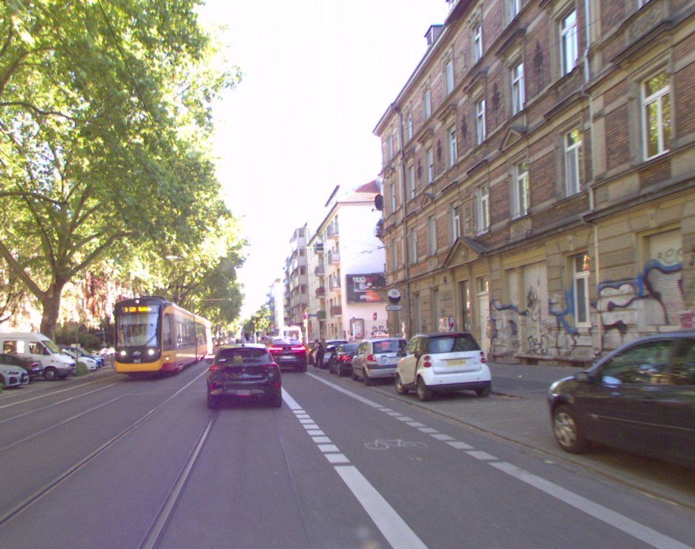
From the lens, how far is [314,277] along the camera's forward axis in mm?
77845

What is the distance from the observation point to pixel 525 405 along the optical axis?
11502 millimetres

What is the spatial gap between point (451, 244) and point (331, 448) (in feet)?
73.2

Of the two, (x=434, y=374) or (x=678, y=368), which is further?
(x=434, y=374)

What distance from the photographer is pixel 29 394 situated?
1849 cm

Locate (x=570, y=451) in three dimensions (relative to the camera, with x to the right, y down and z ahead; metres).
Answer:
(2.66, 2.19, 7.60)

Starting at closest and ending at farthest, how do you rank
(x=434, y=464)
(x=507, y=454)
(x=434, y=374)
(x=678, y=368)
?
(x=678, y=368) → (x=434, y=464) → (x=507, y=454) → (x=434, y=374)

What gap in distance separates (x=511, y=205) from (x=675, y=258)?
8.24 metres

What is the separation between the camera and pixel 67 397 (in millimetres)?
15500

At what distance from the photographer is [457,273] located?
28.6 meters

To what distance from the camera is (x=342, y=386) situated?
18.7 meters

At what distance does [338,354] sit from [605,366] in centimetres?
1670

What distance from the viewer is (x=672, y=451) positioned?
19.7 ft

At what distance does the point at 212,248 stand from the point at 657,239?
44317mm

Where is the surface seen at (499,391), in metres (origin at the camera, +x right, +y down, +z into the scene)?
(3.31, 2.68, 13.82)

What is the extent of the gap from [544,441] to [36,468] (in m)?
6.67

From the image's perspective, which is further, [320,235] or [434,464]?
[320,235]

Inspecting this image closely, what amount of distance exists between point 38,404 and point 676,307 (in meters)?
16.1

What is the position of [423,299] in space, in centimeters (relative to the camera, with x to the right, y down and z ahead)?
(389, 146, 3342)

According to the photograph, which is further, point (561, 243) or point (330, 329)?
point (330, 329)

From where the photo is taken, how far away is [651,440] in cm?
621

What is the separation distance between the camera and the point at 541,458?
24.4ft

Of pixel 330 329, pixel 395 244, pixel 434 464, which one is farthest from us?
pixel 330 329
